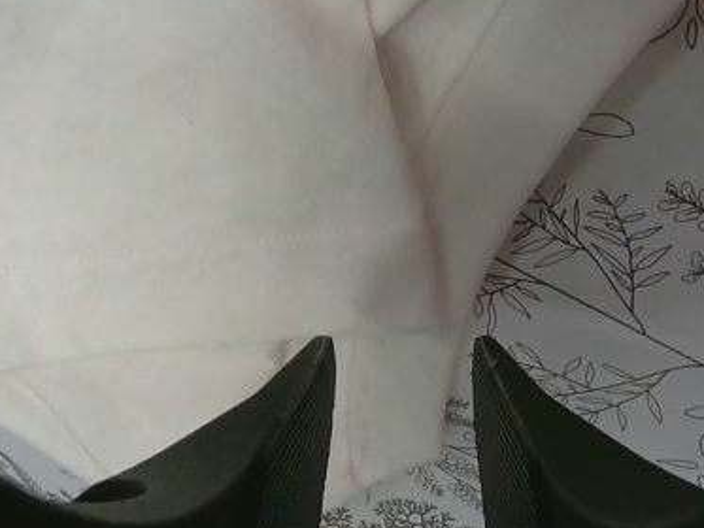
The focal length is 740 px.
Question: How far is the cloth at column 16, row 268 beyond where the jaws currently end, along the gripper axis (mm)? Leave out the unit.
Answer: 27

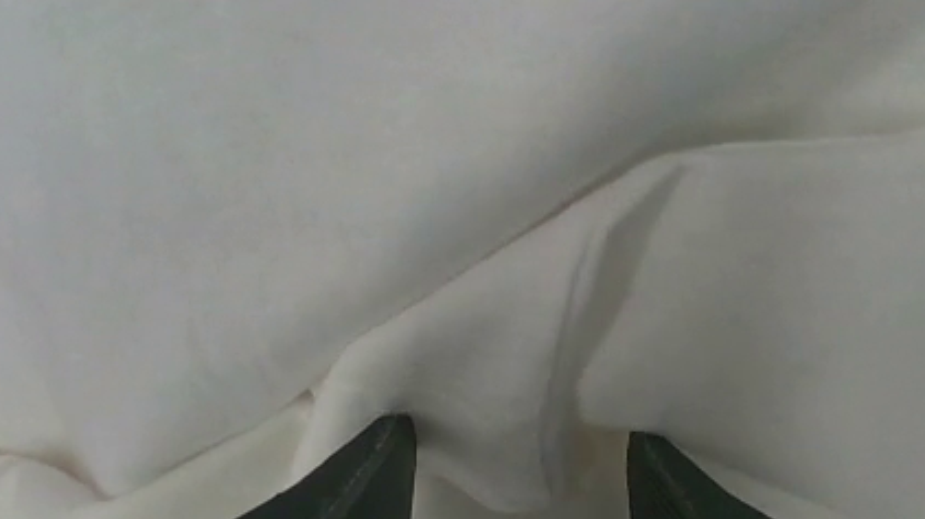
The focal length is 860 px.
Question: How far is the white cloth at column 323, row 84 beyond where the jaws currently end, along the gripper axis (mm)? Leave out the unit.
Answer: 23

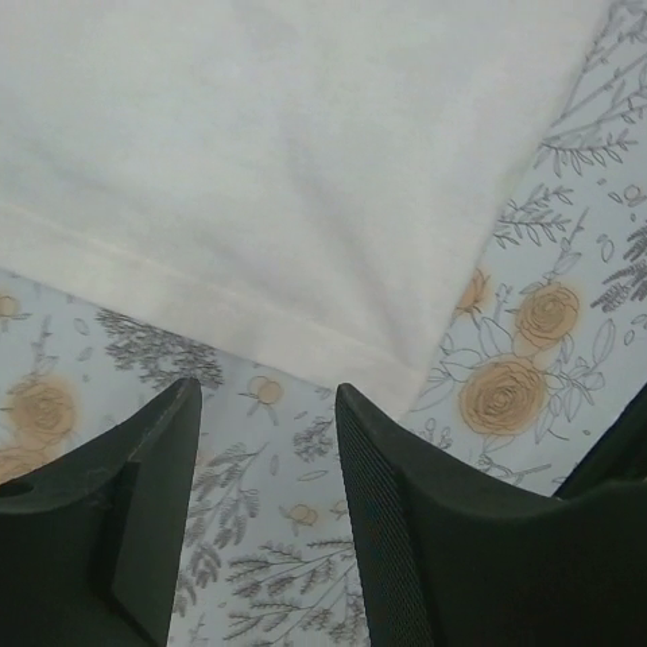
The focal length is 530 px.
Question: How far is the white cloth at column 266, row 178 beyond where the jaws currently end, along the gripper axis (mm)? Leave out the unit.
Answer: 89

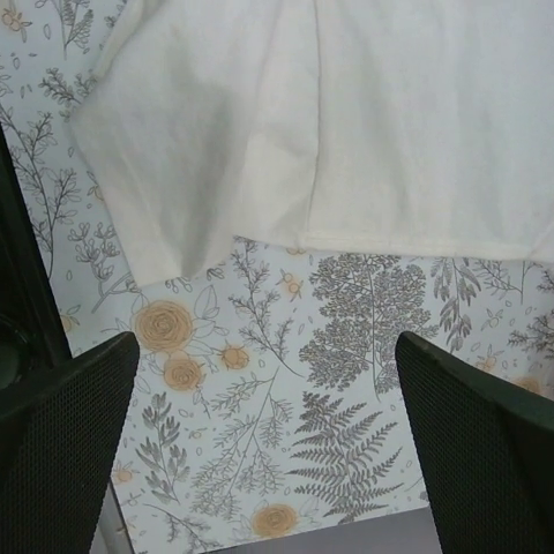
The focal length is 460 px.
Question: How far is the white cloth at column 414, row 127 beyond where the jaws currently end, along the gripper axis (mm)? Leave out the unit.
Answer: 175

